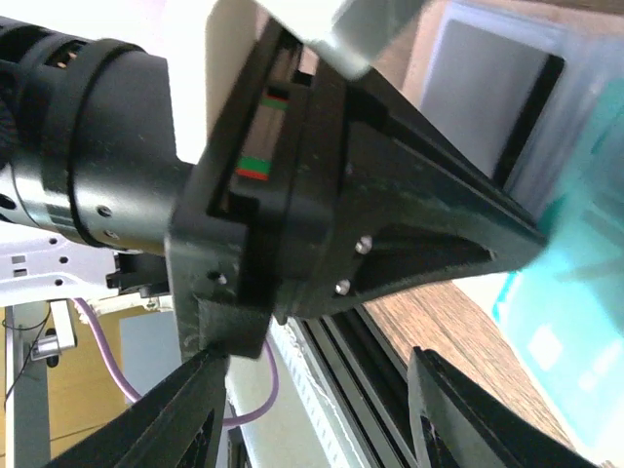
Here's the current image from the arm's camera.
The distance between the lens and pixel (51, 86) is 87 millimetres.
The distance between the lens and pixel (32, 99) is 86 millimetres.
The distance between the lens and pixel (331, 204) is 70 millimetres.
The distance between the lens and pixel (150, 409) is 63 millimetres.
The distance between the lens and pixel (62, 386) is 2696 millimetres.
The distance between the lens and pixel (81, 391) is 2736 millimetres.
